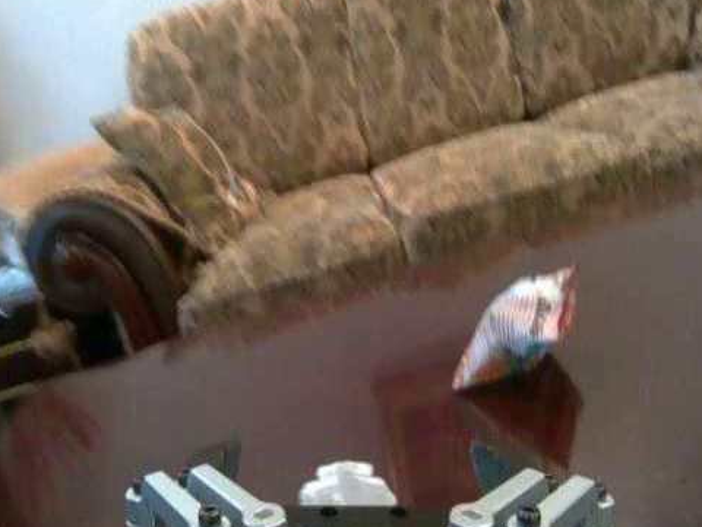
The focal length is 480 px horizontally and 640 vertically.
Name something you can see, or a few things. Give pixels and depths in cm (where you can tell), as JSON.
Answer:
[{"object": "crumpled white scrap", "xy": [350, 485]}, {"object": "printed wrapper", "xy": [522, 331], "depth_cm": 38.7}]

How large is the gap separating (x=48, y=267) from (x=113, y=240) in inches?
6.08

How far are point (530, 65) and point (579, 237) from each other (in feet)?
3.647

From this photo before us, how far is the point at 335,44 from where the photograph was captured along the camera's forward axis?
5.140ft

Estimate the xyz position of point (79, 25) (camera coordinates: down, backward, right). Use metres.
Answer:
(-0.662, -1.750, -1.009)

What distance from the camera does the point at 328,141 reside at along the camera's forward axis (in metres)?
1.561

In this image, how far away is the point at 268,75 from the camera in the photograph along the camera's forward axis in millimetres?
1546

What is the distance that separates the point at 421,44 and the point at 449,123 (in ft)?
0.684

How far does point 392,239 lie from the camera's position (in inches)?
41.96

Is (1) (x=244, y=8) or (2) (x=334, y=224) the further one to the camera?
(1) (x=244, y=8)

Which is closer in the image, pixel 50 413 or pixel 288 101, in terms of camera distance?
pixel 50 413

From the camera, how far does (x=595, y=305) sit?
1.513ft

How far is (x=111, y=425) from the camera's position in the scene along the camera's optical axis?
513mm

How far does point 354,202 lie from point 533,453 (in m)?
0.942

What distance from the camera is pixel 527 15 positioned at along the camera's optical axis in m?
1.570

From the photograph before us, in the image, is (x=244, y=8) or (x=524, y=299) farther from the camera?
(x=244, y=8)

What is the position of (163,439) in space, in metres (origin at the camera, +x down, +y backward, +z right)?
(0.131, -0.457, -0.186)

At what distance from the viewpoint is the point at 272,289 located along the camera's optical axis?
104.1 centimetres
